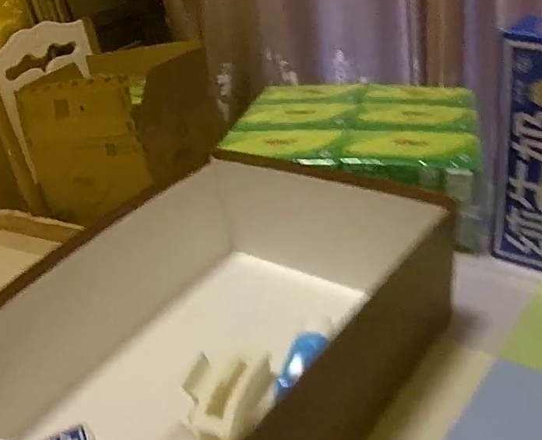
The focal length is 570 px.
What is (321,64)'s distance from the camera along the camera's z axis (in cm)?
170.6

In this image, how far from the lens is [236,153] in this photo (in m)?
0.54

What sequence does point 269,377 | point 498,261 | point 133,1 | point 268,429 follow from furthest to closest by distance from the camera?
point 133,1 → point 498,261 → point 269,377 → point 268,429

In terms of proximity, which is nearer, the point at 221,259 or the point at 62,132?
the point at 221,259

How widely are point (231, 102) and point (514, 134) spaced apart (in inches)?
60.66

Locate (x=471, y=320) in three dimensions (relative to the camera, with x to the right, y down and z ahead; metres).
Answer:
(0.170, 0.081, 0.470)

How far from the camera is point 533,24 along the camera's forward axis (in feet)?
1.47

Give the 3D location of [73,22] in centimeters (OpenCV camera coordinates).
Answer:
(-54.5, -57.3, 150.8)

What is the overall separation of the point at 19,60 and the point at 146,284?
1128mm

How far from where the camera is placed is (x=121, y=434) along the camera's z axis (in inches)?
16.25

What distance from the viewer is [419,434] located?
14.74 inches

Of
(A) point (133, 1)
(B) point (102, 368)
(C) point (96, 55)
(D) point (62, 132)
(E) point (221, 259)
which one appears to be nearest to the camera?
(B) point (102, 368)

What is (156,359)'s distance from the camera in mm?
481

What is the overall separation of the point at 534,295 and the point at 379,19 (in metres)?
1.23

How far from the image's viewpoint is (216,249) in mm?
589

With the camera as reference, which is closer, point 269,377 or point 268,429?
point 268,429

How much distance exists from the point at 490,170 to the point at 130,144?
2.747 feet

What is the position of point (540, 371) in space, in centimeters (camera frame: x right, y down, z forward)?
(20.9, 11.0, 40.8)

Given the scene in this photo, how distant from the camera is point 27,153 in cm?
138.7

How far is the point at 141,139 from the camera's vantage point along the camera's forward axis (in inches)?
46.52

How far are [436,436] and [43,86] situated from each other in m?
1.20

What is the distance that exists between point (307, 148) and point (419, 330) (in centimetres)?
23.4

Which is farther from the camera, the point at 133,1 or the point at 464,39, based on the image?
the point at 133,1
